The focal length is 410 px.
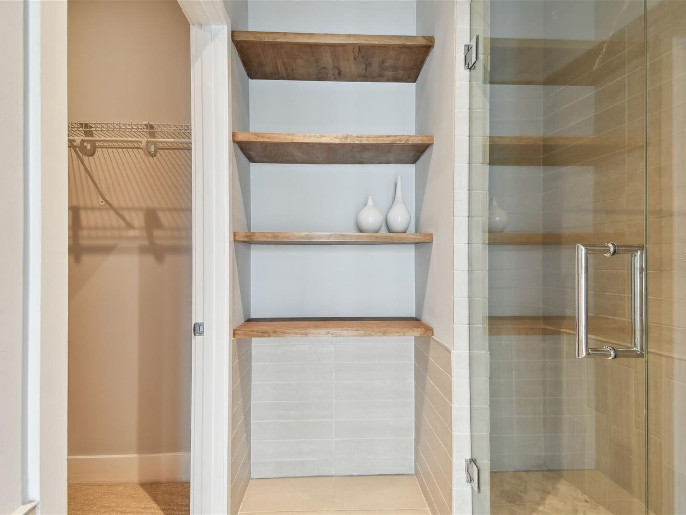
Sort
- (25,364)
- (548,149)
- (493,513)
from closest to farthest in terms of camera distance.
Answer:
(25,364) < (548,149) < (493,513)

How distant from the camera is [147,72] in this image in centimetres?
200

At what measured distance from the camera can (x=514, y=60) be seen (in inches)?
47.1

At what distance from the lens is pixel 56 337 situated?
536mm

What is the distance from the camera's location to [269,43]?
1.66m

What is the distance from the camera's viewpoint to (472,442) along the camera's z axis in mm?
1362

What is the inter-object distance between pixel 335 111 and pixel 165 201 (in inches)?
37.9

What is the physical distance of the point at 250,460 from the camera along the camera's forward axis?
1.98 m

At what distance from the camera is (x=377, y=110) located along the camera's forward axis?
2050mm

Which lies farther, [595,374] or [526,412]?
[526,412]

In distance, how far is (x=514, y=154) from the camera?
3.95 feet

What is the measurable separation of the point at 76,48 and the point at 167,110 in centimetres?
53

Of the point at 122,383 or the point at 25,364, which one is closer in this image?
the point at 25,364

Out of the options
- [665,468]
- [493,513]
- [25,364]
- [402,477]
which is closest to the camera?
[25,364]

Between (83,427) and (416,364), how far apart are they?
168 centimetres

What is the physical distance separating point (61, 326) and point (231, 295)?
998mm

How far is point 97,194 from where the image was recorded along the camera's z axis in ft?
6.59

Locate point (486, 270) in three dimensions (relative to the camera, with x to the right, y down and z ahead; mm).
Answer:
(466, 41, 1324)

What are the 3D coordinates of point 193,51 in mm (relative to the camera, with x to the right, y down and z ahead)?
(-531, -731, 1443)

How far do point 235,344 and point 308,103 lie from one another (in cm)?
122

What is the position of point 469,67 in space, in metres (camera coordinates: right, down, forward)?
(0.43, -0.64, 1.37)

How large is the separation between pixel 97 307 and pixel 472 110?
6.31 feet

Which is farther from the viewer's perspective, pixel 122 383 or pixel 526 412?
pixel 122 383
